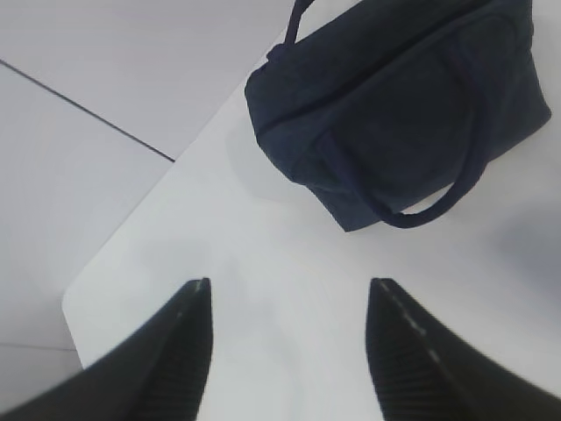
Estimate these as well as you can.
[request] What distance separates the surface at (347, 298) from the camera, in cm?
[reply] The camera is 45.1 cm from the surface at (347, 298).
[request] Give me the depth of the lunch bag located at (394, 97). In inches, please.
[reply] The depth is 12.9 in.
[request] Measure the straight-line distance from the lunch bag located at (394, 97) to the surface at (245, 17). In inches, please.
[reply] The distance is about 14.0 in.
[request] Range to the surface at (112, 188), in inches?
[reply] Roughly 26.5 in.
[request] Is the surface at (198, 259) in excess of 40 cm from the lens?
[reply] Yes
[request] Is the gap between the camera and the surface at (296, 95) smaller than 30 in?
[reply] Yes
